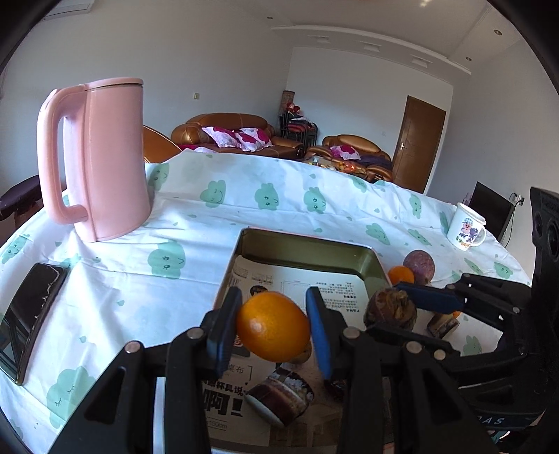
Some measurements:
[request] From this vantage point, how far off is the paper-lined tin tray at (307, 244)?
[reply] approx. 0.23 metres
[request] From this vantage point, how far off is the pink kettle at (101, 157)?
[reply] approx. 0.18 metres
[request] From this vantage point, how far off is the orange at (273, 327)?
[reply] approx. 0.09 metres
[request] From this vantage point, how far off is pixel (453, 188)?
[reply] approx. 2.42 metres
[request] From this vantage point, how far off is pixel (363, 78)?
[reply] approx. 3.13 metres
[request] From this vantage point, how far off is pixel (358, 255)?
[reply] approx. 0.23 metres
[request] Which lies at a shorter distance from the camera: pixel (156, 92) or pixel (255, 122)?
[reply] pixel (156, 92)
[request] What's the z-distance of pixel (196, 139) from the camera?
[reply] approx. 2.16 metres
